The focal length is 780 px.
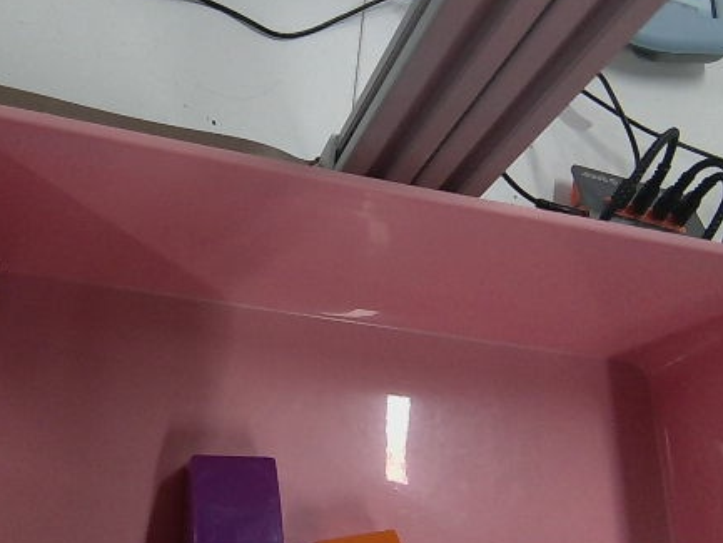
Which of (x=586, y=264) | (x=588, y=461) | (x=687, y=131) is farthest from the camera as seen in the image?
(x=687, y=131)

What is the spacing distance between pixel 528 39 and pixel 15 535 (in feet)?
0.791

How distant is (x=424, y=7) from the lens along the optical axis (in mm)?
264

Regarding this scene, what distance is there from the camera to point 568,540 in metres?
0.334

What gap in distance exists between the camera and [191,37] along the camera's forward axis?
20.14 inches

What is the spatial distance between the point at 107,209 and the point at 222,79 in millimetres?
266

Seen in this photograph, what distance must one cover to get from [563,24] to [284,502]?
19.8 centimetres

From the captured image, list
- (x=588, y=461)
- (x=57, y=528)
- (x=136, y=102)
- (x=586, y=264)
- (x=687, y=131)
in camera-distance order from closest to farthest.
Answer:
(x=57, y=528) → (x=586, y=264) → (x=588, y=461) → (x=136, y=102) → (x=687, y=131)

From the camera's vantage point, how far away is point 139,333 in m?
0.308

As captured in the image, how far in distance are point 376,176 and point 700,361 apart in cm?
16.5

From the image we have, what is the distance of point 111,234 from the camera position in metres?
0.277

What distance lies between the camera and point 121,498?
0.923ft

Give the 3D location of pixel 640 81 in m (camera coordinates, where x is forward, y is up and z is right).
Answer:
(0.637, 0.153, 0.223)

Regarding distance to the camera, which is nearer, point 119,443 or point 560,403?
point 119,443

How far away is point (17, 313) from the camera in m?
0.295

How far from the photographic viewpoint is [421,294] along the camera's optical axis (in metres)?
0.321

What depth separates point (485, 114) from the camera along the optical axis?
0.288 metres

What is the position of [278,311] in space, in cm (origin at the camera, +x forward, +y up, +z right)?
(33.2, -1.7, -3.6)

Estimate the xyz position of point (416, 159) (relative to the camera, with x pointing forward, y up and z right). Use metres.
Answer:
(0.315, 0.045, 0.022)

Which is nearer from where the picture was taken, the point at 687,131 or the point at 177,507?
the point at 177,507

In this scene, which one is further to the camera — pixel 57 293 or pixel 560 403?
pixel 560 403

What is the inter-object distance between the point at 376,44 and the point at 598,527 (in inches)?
14.29

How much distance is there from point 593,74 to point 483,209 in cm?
5.8
